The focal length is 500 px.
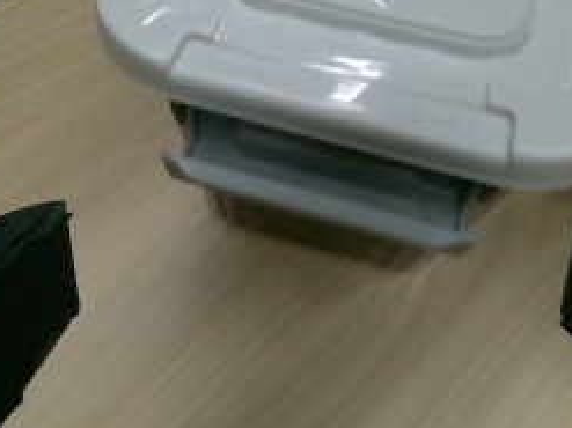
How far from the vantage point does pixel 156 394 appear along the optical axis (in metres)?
0.223

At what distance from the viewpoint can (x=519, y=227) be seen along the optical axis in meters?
0.270

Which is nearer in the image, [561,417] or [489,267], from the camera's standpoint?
[561,417]

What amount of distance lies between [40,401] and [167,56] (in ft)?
0.547

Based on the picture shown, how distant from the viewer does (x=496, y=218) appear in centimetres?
27.2

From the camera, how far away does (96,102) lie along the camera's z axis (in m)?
0.296

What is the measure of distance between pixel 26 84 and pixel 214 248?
0.163 m

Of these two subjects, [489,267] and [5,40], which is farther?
[5,40]

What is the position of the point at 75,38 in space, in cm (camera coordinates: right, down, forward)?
(-13.8, -11.5, 32.0)

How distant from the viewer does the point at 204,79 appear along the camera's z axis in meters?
0.137

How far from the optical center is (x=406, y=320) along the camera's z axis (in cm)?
24.4

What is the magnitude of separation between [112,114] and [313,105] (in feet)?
0.637

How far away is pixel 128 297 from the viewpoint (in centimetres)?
24.2

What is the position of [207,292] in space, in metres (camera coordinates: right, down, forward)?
(-0.038, 0.038, 0.245)

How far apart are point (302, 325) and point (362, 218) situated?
105 millimetres

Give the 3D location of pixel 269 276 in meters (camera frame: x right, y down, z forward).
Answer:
(-0.008, 0.031, 0.251)

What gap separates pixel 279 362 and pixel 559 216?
0.557 feet

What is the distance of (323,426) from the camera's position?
0.723 feet

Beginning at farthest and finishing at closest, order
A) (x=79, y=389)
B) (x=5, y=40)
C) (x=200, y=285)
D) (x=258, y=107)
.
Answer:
(x=5, y=40)
(x=200, y=285)
(x=79, y=389)
(x=258, y=107)

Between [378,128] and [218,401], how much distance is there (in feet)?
0.485

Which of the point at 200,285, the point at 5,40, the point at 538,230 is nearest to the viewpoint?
the point at 200,285

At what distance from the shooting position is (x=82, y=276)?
24.6cm

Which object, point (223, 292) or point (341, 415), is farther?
point (223, 292)
